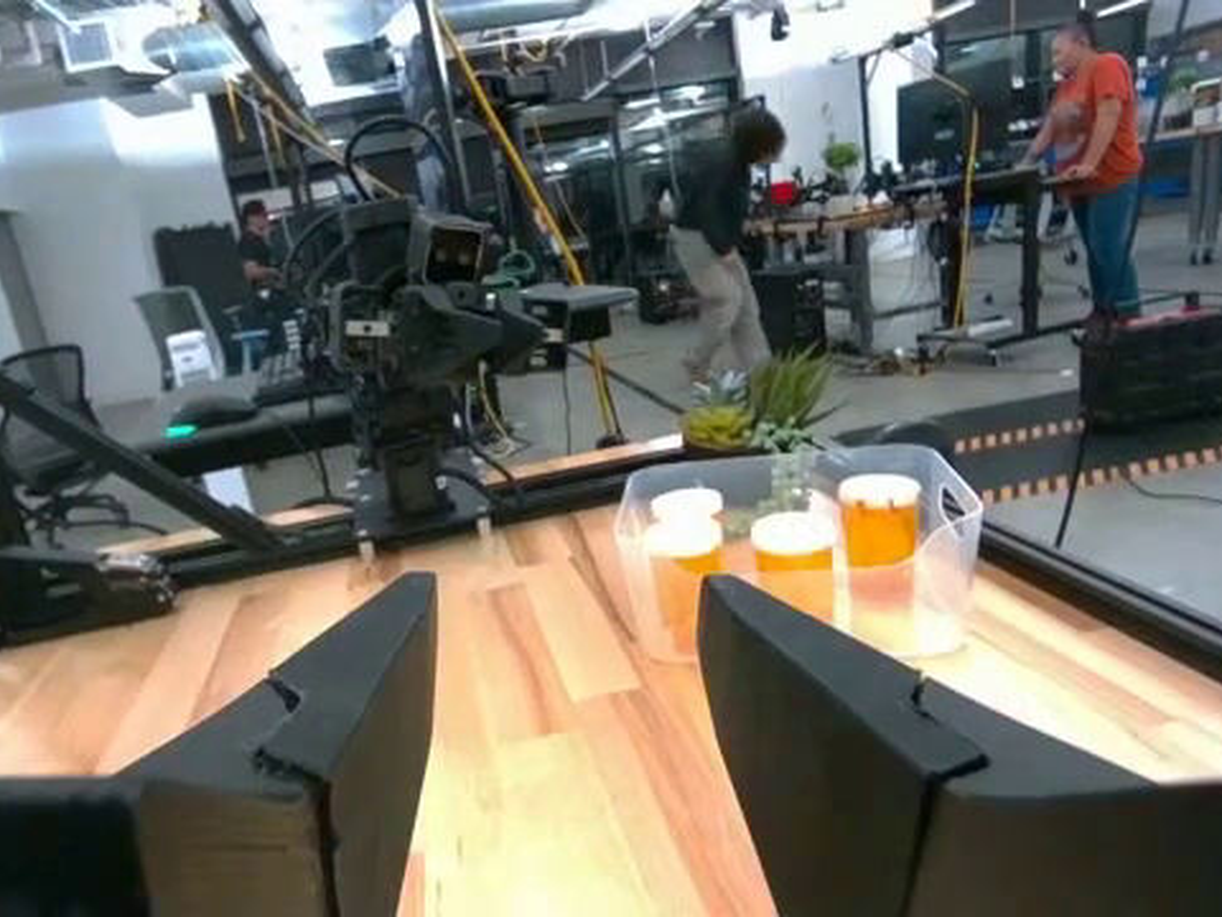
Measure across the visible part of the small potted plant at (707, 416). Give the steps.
Physical span: about 6.2 cm
Edge pixels: (680, 420), (750, 411)
Apparent span = sqrt((750 - 680)^2 + (420 - 411)^2) = 71 px
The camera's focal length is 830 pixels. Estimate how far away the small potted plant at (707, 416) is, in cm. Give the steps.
Depth = focal length * physical span / apparent span = 830 * 6.2 / 71 = 72.5 cm
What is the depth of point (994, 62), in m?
4.31
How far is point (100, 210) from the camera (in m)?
4.88
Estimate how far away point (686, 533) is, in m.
0.49
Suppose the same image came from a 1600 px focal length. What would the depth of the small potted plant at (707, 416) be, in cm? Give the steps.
Depth = focal length * physical span / apparent span = 1600 * 6.2 / 71 = 139.7 cm
